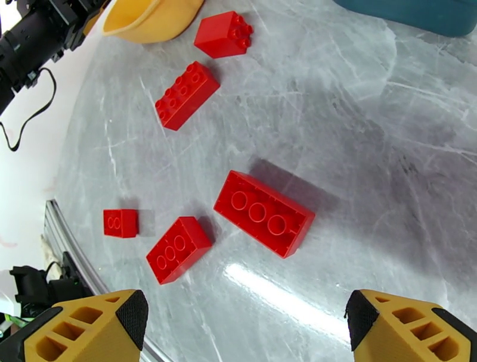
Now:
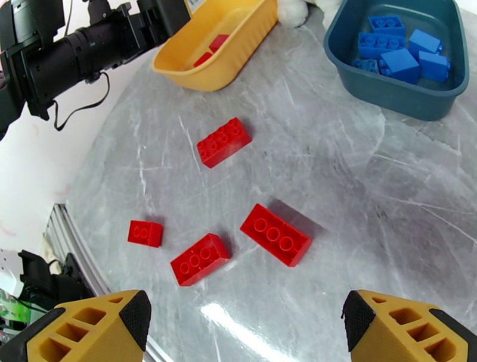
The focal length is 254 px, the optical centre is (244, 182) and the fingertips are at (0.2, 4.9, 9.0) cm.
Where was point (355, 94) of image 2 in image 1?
[348, 6]
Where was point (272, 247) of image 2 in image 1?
[258, 231]
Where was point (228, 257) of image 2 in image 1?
[209, 244]
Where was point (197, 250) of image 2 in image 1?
[170, 239]
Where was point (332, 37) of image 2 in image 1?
out of view
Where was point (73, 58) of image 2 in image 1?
out of view
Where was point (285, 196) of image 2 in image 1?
[271, 153]
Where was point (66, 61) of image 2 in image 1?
out of view
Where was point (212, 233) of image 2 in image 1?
[185, 215]
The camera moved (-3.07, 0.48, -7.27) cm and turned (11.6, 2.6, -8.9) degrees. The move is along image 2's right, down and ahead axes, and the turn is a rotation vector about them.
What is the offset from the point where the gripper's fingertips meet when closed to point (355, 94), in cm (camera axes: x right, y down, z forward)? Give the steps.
In image 1: (348, 6)
Lens distortion: too large to triangulate
Depth ≈ 24.3 cm
Right of the camera ≈ 12.1 cm
Down from the camera ≈ -9.6 cm
From the fingertips = (right, down, depth) - fingertips = (12.1, -9.6, 24.3) - (0.2, 4.9, 9.0) = (11.9, -14.5, 15.3) cm
Would the fingertips close on that exact spot? no
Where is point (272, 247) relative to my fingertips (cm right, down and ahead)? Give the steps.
In image 1: (258, 231)
Lens distortion: small
Without the rotation = (258, 231) rotated by (-11.6, -2.6, 8.9) degrees = (235, 288)
Shift in y = 288 - 247 = 41 px
Pixels from centre = 288 - 182 = 106 px
Depth = (focal length · move down - pixels from centre · move ahead) / shift = (254 · 0.48 - 106 · (-7.27)) / 41 = (121.92 - (-770.62)) / 41 = 892.54 / 41 = 21.8 cm
Right of the camera = (x - centre x) · depth / focal length = (272 - 244) · 21.8 / 254 = 2.4 cm
Down from the camera = (y - centre y) · depth / focal length = (247 - 182) · 21.8 / 254 = 5.6 cm
From the fingertips = (right, down, depth) - fingertips = (2.4, 5.6, 21.8) - (0.2, 4.9, 9.0) = (2.2, 0.7, 12.8) cm
Would the fingertips close on that exact spot? no
